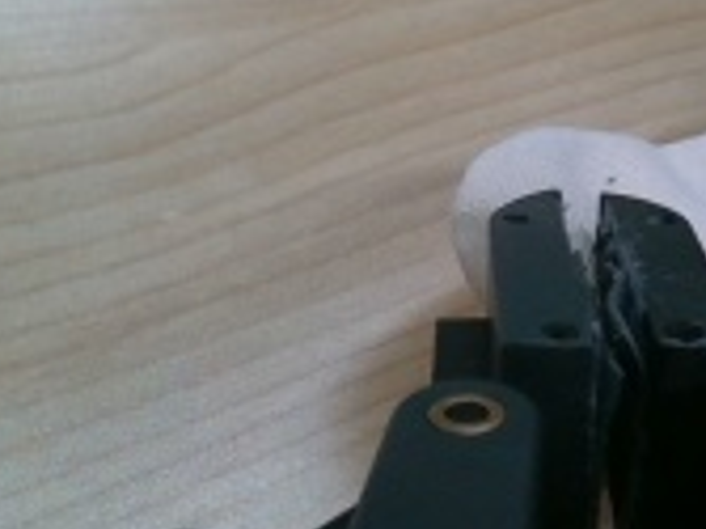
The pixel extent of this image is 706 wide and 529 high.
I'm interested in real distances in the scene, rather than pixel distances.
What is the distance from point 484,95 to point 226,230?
62mm

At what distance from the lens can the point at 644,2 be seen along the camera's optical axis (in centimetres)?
21.0

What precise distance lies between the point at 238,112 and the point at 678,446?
10.6cm

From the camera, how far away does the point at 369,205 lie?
0.157 metres

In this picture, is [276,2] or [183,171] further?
[276,2]

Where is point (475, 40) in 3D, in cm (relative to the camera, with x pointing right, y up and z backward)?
(2.6, 4.6, -18.8)

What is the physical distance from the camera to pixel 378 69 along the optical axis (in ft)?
0.578

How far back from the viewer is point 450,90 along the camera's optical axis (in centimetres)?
17.8

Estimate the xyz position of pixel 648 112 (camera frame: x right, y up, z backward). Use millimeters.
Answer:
(63, 33, -189)

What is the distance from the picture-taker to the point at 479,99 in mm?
178

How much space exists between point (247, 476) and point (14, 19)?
88mm

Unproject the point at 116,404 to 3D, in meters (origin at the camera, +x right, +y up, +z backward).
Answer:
(-0.031, -0.019, -0.129)

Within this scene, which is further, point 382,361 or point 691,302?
point 382,361

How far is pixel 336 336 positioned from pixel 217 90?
5.1cm

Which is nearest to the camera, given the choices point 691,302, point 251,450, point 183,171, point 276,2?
point 691,302

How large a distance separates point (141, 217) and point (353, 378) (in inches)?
1.60

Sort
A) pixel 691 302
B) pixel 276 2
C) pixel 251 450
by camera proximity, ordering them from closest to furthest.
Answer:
pixel 691 302
pixel 251 450
pixel 276 2

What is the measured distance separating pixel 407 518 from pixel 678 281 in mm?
38

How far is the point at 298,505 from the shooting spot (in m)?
0.126

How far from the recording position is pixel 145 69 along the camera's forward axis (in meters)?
0.162

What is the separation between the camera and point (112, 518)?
0.120 m

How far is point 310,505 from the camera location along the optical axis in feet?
0.414

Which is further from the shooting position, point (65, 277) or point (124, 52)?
point (124, 52)
